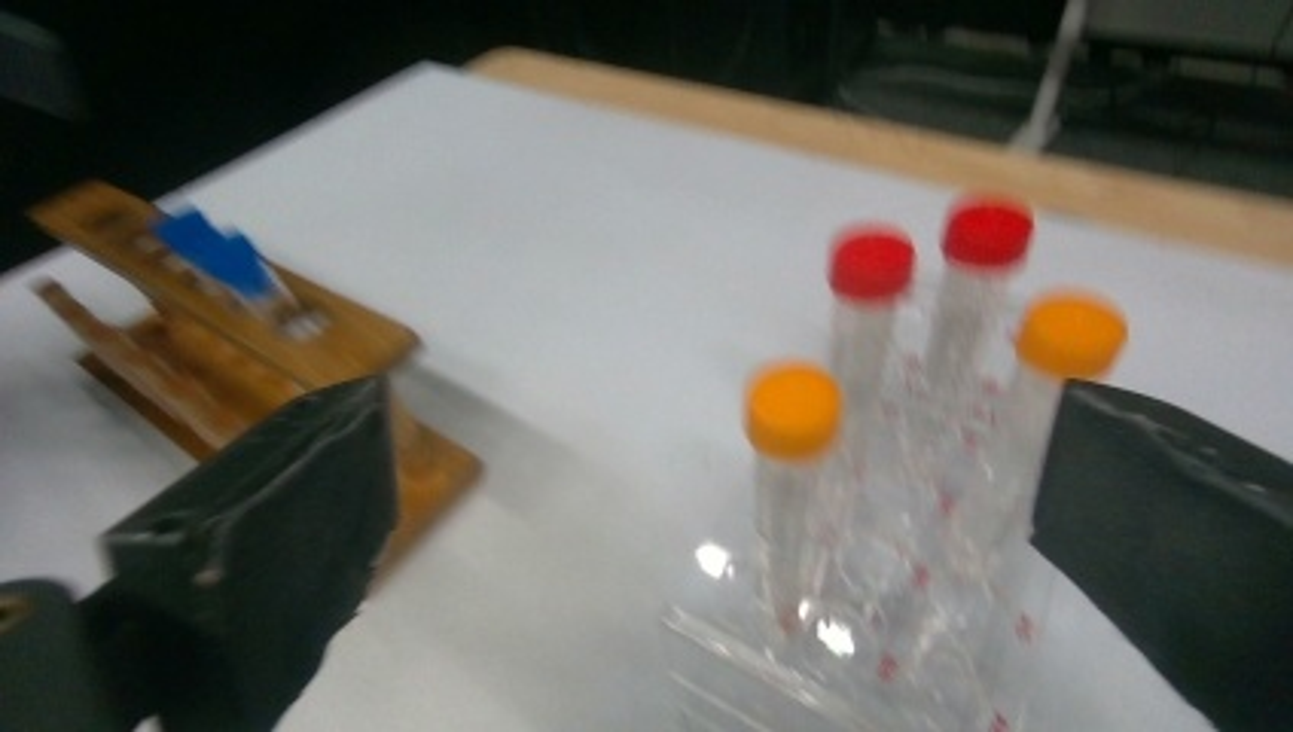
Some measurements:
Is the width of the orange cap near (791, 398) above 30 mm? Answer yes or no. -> No
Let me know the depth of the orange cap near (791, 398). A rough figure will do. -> Around 6 in
